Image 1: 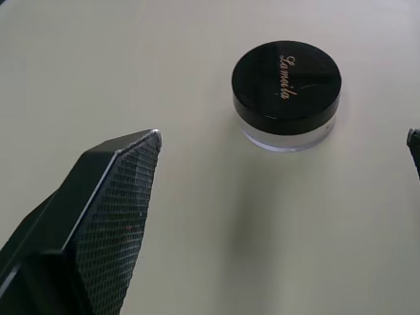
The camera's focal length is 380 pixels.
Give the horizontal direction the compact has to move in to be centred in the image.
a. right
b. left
b.
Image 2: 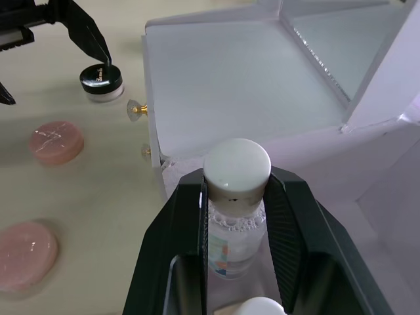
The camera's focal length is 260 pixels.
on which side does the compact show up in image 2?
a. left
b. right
a.
